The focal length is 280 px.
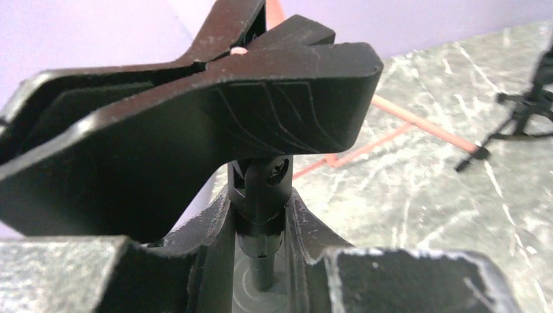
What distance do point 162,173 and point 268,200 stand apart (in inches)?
1.96

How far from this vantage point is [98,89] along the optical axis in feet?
0.21

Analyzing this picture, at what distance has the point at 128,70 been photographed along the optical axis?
0.07 m

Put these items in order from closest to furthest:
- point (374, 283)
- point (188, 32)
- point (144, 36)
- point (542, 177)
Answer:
point (374, 283) → point (542, 177) → point (144, 36) → point (188, 32)

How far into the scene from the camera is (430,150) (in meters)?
0.48

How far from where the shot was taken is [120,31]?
47.9cm

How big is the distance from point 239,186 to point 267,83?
0.05 meters

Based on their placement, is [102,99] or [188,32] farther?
[188,32]

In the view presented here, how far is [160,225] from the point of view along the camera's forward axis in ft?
0.26

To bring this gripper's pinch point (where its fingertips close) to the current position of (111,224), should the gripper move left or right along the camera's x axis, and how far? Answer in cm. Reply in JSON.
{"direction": "left", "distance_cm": 3.5}

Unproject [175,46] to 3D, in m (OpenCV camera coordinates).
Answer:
(-0.222, -0.246, 0.617)

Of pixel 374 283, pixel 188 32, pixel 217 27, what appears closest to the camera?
pixel 374 283

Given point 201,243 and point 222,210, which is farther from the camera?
point 222,210

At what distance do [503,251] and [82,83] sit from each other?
1.538ft

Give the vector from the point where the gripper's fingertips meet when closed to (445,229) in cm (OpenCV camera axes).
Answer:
(24.8, 8.5, 24.9)

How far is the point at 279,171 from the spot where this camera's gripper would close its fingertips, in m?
0.04

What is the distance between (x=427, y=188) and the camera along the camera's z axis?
1.450ft

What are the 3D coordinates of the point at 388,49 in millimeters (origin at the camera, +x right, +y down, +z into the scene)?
(256, -246, 636)

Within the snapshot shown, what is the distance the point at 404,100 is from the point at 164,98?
57.9 centimetres

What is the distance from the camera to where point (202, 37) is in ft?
0.28

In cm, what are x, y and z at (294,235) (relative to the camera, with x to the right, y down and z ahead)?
(0.6, 2.3, 8.4)

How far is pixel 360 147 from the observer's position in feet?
1.76

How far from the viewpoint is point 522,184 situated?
15.51 inches

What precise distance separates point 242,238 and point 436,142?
18.08 inches

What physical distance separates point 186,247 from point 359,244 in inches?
16.05

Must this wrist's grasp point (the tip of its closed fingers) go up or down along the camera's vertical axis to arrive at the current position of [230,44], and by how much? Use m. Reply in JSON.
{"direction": "up", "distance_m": 0.050}
